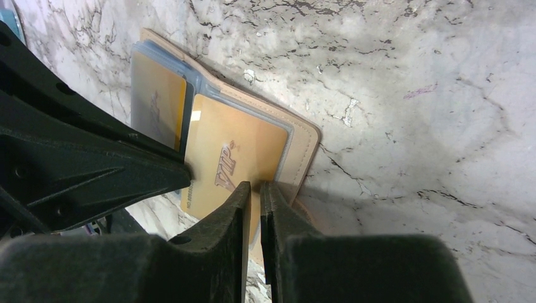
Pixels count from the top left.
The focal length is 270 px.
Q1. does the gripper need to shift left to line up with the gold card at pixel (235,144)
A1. yes

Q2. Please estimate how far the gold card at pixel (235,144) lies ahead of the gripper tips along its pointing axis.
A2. about 0.8 inches

